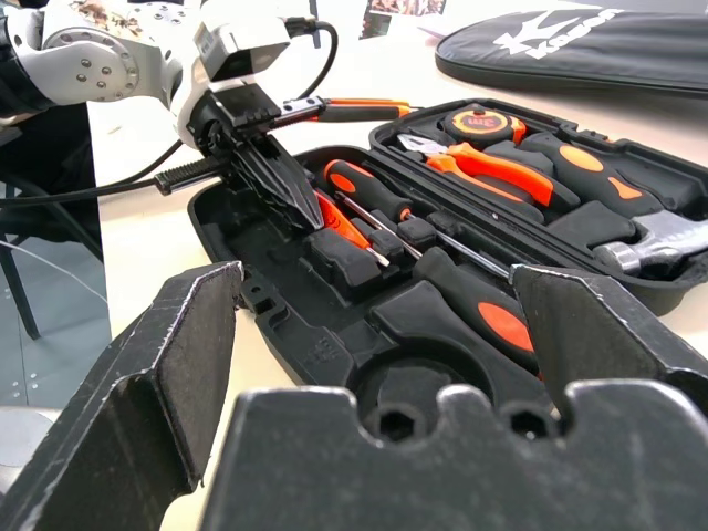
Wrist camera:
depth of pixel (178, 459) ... 6.4 cm.
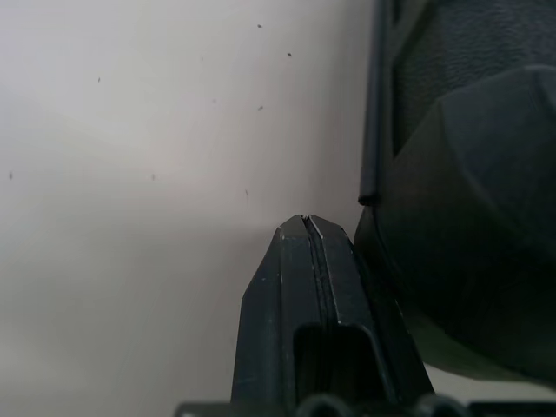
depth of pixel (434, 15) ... 8.0 cm.
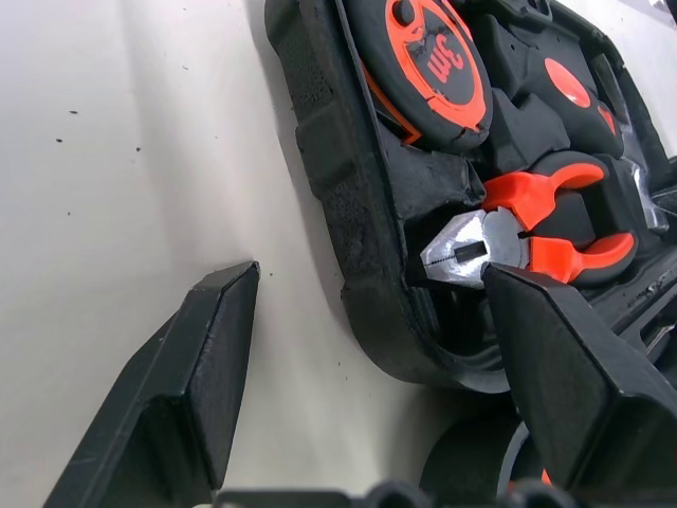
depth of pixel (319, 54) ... 10.2 cm.
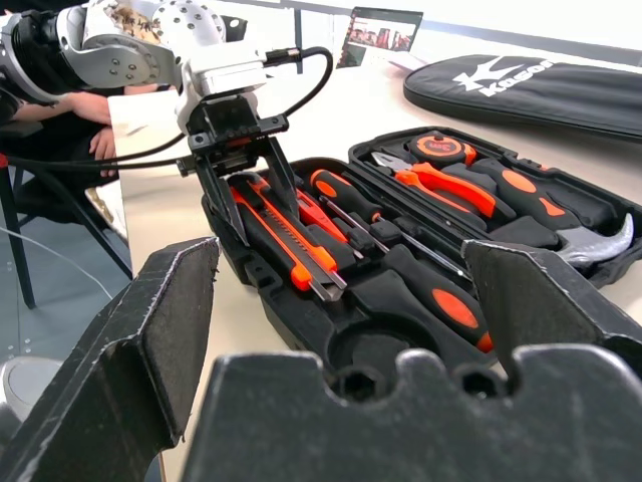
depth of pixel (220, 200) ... 27.5 cm.
